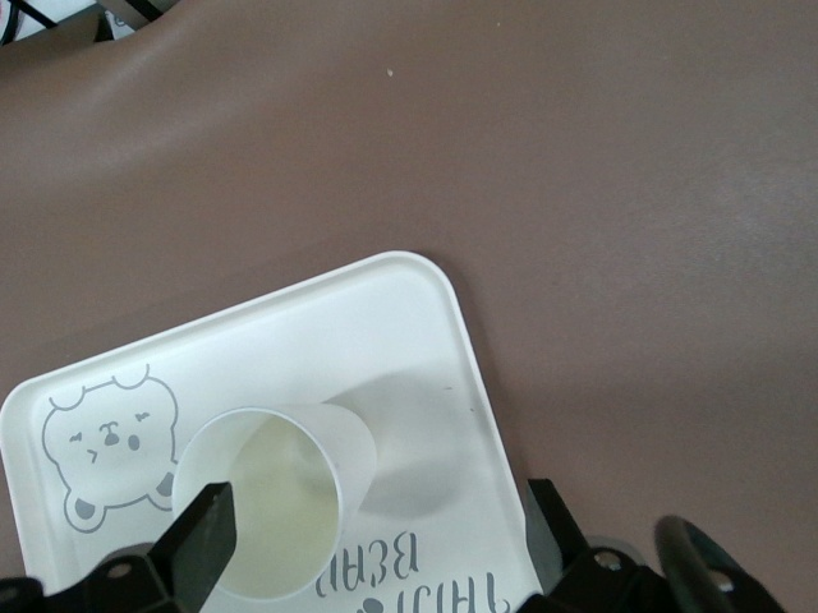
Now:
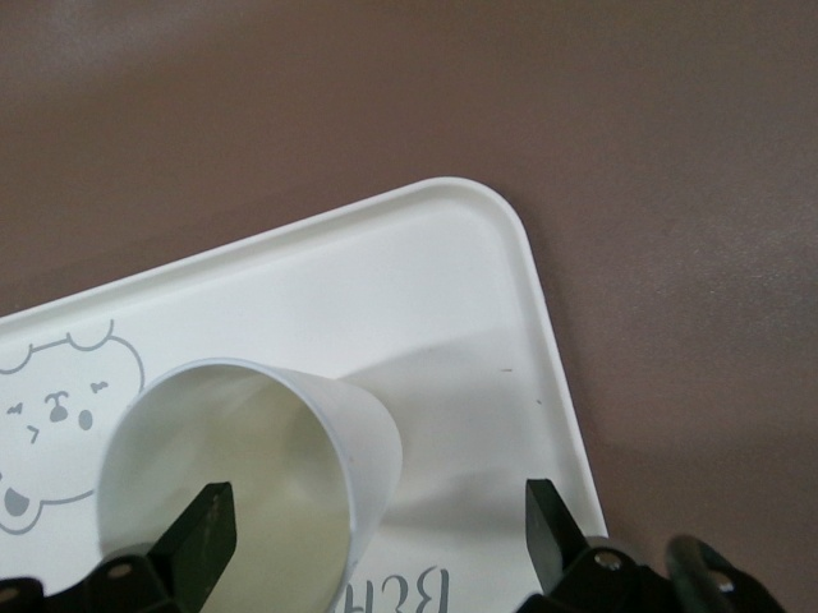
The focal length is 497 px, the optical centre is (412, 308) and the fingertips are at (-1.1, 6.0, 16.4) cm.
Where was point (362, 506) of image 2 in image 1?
[346, 493]
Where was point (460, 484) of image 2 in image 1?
[420, 472]
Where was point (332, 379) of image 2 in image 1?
[321, 403]
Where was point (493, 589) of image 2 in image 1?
[448, 544]
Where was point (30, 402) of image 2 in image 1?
[87, 431]
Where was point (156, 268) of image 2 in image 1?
[179, 326]
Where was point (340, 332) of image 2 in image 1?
[324, 366]
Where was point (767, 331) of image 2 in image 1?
[626, 351]
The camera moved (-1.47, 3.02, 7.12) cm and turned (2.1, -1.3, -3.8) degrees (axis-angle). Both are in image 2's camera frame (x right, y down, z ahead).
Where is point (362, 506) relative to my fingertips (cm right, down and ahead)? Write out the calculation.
In image 1: (346, 493)
Lens distortion: small
Without the rotation = (346, 493) rotated by (-2.1, 1.3, 3.8) degrees = (344, 509)
Shift in x = 344 - 362 = -18 px
Pixels from centre = 344 - 412 = -68 px
Depth = (focal length × move right - pixels from centre × move ahead) / shift = (497 × (-1.47) - (-68) × 7.12) / (-18) = (-730.59 - (-484.16)) / (-18) = -246.43 / (-18) = 13.7 cm
Right of the camera = (x - centre x) × depth / focal length = (362 - 412) × 13.7 / 497 = -1.4 cm
Down from the camera = (y - centre y) × depth / focal length = (506 - 308) × 13.7 / 497 = 5.5 cm
From the fingertips = (right, down, depth) - fingertips = (-1.4, 5.5, 13.7) - (-1.1, 6.0, 16.4) = (-0.3, -0.5, -2.7) cm
If I closed now, would that point be between the fingertips? maybe
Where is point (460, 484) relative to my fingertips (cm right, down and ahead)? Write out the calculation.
In image 1: (420, 472)
Lens distortion: small
Without the rotation = (420, 472) rotated by (-2.1, 1.3, 3.8) degrees = (420, 493)
Shift in x = 420 - 460 = -40 px
Pixels from centre = 420 - 412 = 8 px
Depth = (focal length × move right - pixels from centre × move ahead) / shift = (497 × (-1.47) - 8 × 7.12) / (-40) = (-730.59 - 56.96) / (-40) = -787.55 / (-40) = 19.7 cm
Right of the camera = (x - centre x) × depth / focal length = (460 - 412) × 19.7 / 497 = 1.9 cm
Down from the camera = (y - centre y) × depth / focal length = (484 - 308) × 19.7 / 497 = 7.0 cm
From the fingertips = (right, down, depth) - fingertips = (1.9, 7.0, 19.7) - (-1.1, 6.0, 16.4) = (3.0, 1.0, 3.3) cm
If I closed now, would that point be between the fingertips? no
